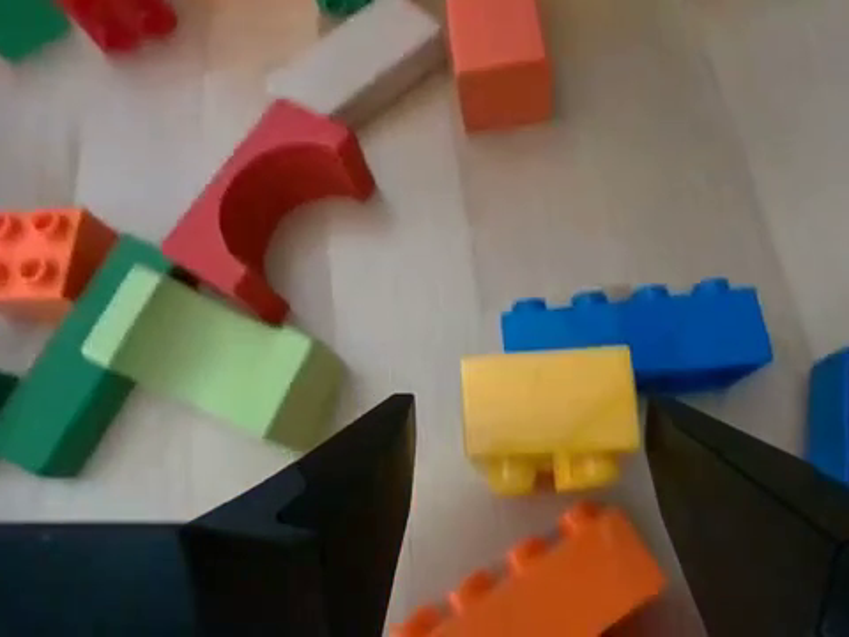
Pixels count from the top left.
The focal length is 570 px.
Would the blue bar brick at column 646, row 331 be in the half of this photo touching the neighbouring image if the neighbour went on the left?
no
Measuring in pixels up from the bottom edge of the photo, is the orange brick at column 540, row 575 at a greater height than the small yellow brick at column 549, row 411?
no
